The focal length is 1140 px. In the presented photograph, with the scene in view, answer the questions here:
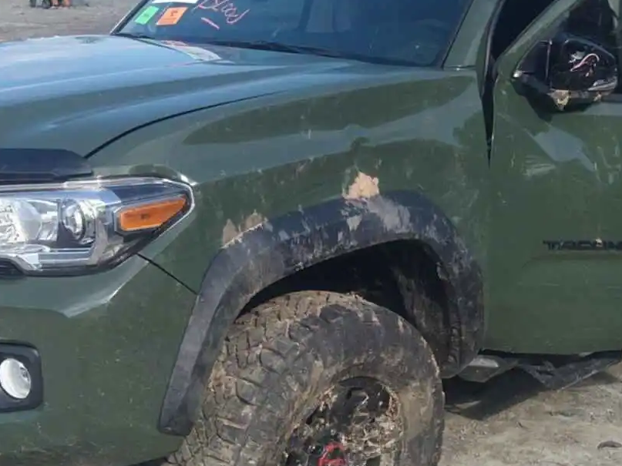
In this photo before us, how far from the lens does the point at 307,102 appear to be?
9.96ft

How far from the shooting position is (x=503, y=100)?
350 cm

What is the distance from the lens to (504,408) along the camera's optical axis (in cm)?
461

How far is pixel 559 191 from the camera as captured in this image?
3.65m

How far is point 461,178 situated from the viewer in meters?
3.37

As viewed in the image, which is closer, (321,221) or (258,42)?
(321,221)

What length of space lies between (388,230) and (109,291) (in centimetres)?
85

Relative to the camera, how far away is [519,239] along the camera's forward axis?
11.8 ft

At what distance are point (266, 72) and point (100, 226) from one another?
920mm

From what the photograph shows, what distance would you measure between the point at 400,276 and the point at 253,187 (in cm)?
77

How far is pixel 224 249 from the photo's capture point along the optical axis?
2.79 m

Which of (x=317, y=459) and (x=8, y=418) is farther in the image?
(x=317, y=459)

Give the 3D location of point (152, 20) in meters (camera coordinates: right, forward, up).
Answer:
(-0.62, 4.52, 0.83)

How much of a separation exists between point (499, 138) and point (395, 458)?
1.02m

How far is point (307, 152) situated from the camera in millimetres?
2977

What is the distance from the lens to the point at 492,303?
363 centimetres

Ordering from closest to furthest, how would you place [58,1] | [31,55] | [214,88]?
[214,88]
[31,55]
[58,1]

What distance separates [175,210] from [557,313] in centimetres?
164

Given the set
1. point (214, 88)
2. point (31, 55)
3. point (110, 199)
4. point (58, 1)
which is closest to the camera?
point (110, 199)

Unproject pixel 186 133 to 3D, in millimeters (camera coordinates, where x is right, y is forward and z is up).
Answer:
(-302, 2778, 239)

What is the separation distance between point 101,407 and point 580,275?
1846 millimetres

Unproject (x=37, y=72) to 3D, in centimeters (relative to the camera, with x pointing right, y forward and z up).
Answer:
(-82, 344, 48)
